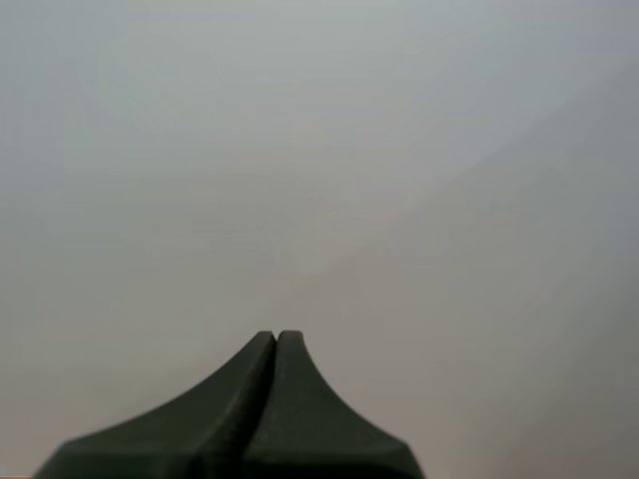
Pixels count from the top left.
Q1. In this photo, does the point at <610, 308> lie less than 60 cm from the point the shot was taken from?
A1. Yep.

Q2. Checking: how far is the point at <236, 238> from my camera right now (centimeters)?
A2. 37.4 cm.

Q3. Camera-to-point at <557, 373> range (centimeters)?
A3. 43.1 cm.

Q4. Along the viewing direction, how far away is the point at <395, 197> (centimeters)?
A4. 35.2 cm.

Q5. Is the separation between the point at <427, 117> and the camera under 10 cm?
A5. Nope.

Q6. For the log: distance between the point at <236, 238> and the point at <382, 218> (centimeters)?
A6. 14.1 cm.

Q7. Range to the point at <536, 279> (centimeters)?
A7. 38.3 cm.

Q8. How far does the camera sit from the point at <382, 218> (centimeters)?
A8. 36.2 cm.

